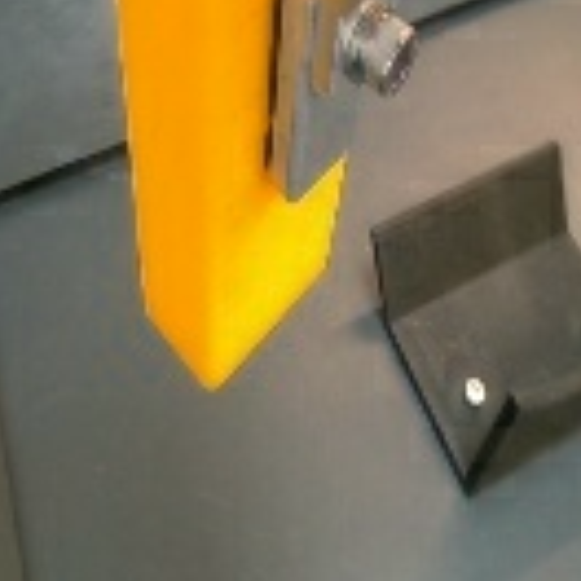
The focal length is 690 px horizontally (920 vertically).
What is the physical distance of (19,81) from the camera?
0.390m

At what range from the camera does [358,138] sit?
1.448ft

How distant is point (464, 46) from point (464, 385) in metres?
0.203

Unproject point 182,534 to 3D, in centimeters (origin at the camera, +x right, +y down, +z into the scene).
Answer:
(-5.2, 8.7, 32.9)

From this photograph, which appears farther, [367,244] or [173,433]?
[367,244]

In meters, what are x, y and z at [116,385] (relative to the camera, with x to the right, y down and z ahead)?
(-0.092, 0.037, 0.358)

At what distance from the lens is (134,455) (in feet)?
1.125

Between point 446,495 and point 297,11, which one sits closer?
point 297,11

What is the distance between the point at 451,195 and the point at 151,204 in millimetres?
254

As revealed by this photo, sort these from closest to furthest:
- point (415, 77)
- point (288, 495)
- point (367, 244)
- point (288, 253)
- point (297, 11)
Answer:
point (297, 11), point (288, 253), point (288, 495), point (367, 244), point (415, 77)

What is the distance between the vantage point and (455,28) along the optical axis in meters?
0.490

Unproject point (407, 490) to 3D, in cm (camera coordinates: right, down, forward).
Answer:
(5.6, 7.3, 34.7)

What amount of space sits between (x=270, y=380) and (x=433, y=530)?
97mm

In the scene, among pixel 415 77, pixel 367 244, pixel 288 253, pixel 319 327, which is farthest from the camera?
pixel 415 77

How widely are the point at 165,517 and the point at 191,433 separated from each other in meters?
0.035

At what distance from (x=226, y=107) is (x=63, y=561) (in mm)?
241

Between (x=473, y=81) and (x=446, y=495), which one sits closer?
(x=446, y=495)

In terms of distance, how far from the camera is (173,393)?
35.9cm

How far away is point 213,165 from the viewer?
0.139 metres

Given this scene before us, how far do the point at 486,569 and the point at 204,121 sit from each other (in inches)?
10.20

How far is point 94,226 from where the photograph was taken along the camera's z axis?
0.399m

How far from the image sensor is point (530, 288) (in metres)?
0.395

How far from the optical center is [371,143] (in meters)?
0.440
